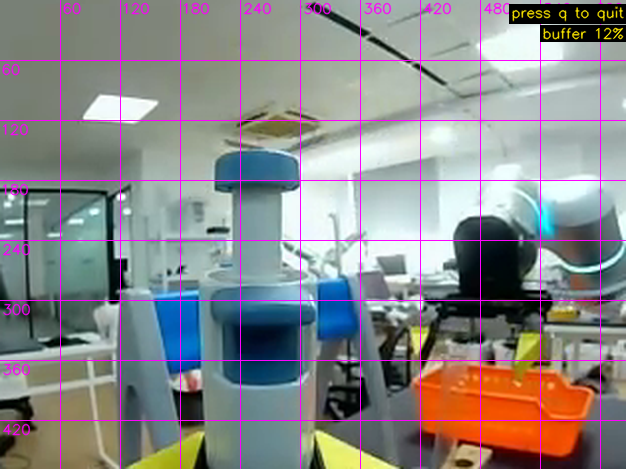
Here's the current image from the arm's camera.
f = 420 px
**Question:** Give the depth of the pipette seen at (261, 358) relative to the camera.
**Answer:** ~0.08 metres.

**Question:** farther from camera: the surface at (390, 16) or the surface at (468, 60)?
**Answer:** The surface at (468, 60).

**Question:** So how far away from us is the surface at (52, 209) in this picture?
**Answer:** ~5.09 metres.

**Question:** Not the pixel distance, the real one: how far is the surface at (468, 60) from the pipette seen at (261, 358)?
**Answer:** ~3.61 metres.

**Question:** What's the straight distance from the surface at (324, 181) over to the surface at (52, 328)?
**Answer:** ~4.51 metres.

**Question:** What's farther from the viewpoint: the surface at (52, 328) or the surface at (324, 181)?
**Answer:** The surface at (324, 181).

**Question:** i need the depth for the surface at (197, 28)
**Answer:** ~2.50 metres.

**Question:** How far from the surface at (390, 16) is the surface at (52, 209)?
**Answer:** ~4.98 metres.

